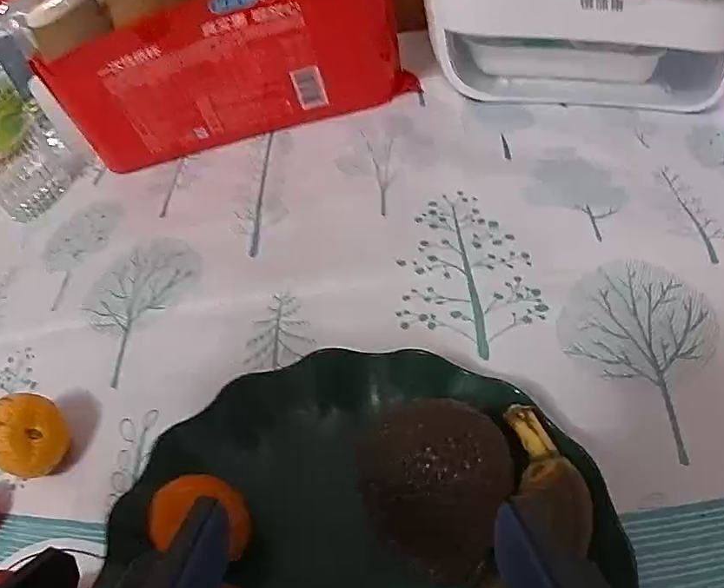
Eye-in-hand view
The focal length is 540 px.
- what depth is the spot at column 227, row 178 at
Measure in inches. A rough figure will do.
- 16 inches
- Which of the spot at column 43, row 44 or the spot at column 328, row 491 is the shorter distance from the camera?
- the spot at column 328, row 491
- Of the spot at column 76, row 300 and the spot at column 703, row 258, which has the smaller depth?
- the spot at column 703, row 258
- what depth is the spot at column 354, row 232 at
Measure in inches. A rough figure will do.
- 14 inches
